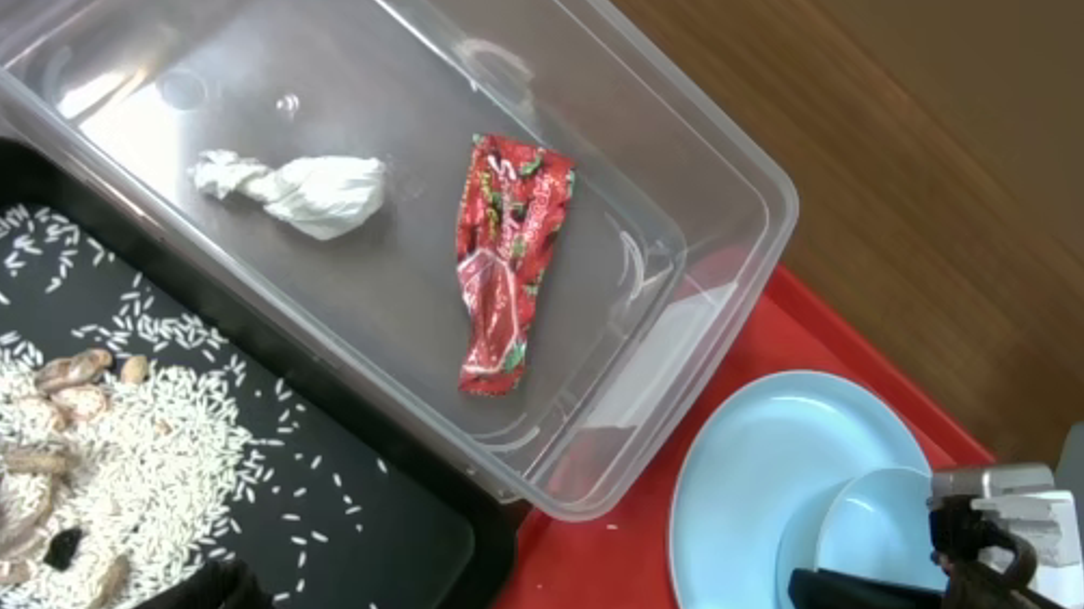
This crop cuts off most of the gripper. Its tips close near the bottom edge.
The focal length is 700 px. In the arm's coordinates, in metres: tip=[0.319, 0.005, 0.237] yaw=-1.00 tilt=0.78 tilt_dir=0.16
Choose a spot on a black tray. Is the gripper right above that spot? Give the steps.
Black tray: at (424, 564)
Going straight down, the gripper lands at: (399, 542)
Offset right in the image: about 0.012 m
Offset up in the image: about -0.010 m
Image right, in the arm's axes = (cos(yaw), sin(yaw)) = (cos(-1.00), sin(-1.00)) = (0.540, -0.841)
Image up, in the arm's axes = (-sin(yaw), cos(yaw)) = (0.841, 0.540)
Move = offset right * image right + offset up * image up = 0.012 * (0.540, -0.841) + (-0.010) * (0.841, 0.540) = (-0.002, -0.015) m
Target = tip + move = (0.319, 0.005) + (-0.002, -0.015) = (0.317, -0.010) m
Length of the move = sqrt((-0.002)^2 + (-0.015)^2) = 0.015 m
Lined up (within 0.02 m)? 0.015 < 0.02, so yes
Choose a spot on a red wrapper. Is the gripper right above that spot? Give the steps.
Red wrapper: at (521, 182)
Going straight down, the gripper lands at: (399, 542)
Offset right in the image: about 0.045 m
Offset up in the image: about 0.180 m
Image right, in the arm's axes = (cos(yaw), sin(yaw)) = (cos(-1.00), sin(-1.00)) = (0.540, -0.841)
Image up, in the arm's axes = (-sin(yaw), cos(yaw)) = (0.841, 0.540)
Move = offset right * image right + offset up * image up = 0.045 * (0.540, -0.841) + 0.180 * (0.841, 0.540) = (0.176, 0.059) m
Target = tip + move = (0.319, 0.005) + (0.176, 0.059) = (0.495, 0.064) m
Length of the move = sqrt(0.176^2 + 0.059^2) = 0.186 m
Lined up (within 0.02 m)? 0.186 >= 0.02, so no
